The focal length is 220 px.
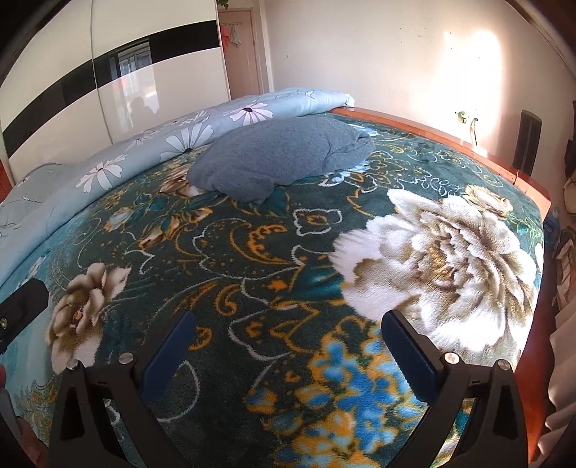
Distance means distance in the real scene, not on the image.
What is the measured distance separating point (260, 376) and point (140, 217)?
292 mm

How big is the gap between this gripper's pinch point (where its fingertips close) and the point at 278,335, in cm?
2.7

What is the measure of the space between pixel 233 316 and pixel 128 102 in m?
1.85

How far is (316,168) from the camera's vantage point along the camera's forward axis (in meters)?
0.29

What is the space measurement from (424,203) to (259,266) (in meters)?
0.21

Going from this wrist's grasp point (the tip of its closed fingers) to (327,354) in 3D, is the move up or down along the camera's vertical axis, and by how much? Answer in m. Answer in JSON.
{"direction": "down", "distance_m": 0.032}

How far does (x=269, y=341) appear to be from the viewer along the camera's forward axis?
0.459 feet

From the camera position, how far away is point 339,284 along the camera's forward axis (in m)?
0.17

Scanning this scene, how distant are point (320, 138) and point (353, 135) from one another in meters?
0.06

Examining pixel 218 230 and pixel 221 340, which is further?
pixel 218 230

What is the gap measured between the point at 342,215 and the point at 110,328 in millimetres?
263

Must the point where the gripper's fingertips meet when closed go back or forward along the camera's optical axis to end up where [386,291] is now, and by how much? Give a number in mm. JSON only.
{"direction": "forward", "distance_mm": 28}

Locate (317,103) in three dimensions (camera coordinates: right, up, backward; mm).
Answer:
(103, 489, -625)

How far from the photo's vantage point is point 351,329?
0.458ft

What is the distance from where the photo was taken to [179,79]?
117.7cm

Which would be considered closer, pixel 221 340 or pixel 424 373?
pixel 424 373

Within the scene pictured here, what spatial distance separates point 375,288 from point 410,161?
277 millimetres

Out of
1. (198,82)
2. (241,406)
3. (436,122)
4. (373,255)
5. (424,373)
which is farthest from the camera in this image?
(198,82)

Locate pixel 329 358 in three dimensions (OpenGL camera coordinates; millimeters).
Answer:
(27, -70, -127)

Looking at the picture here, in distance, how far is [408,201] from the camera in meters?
0.24

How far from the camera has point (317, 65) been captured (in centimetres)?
176.8

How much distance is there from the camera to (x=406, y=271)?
16.8cm

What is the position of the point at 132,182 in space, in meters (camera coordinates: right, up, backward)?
(-0.380, 0.162, -0.430)

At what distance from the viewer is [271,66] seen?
2.38 metres

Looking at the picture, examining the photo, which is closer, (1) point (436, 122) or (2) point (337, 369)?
(2) point (337, 369)

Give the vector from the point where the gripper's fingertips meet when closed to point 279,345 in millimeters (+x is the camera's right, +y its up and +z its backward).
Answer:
(-6, -28, -8)

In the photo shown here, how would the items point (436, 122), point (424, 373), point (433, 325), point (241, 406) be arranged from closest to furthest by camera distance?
point (424, 373)
point (241, 406)
point (433, 325)
point (436, 122)
